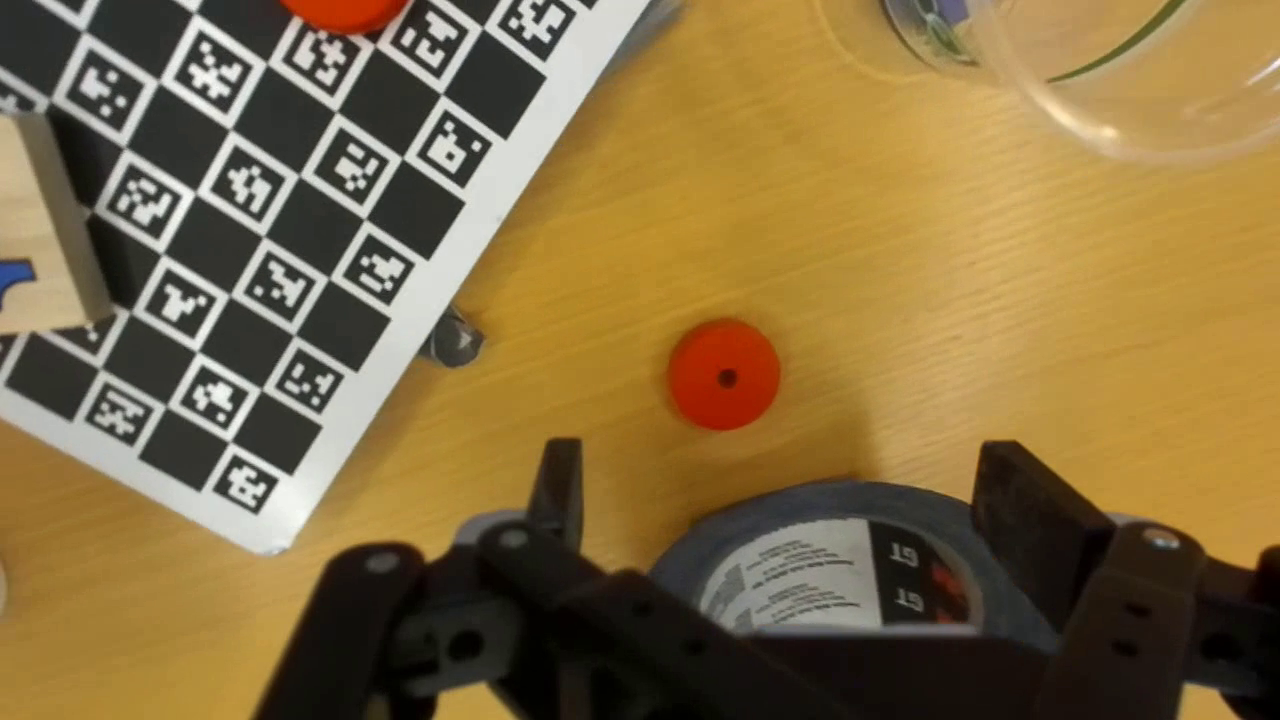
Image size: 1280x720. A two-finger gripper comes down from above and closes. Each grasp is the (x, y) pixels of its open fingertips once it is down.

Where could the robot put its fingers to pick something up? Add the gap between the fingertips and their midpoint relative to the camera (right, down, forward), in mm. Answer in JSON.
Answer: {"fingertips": [[647, 416], [795, 322]], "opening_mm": 59, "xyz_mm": [26, 2, 246]}

